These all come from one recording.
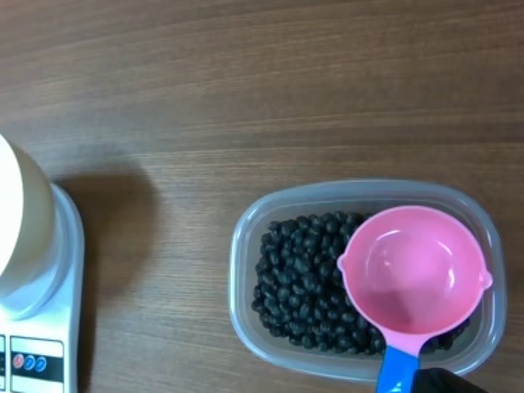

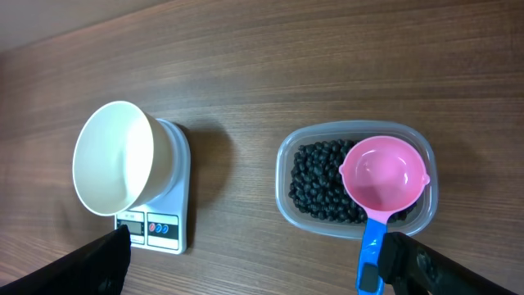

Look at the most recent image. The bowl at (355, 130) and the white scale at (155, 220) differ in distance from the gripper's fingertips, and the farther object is the white scale.
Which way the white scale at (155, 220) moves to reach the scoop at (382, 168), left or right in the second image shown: right.
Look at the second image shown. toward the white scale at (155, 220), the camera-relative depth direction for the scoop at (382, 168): farther
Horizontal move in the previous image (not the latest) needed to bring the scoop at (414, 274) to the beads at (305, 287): left.
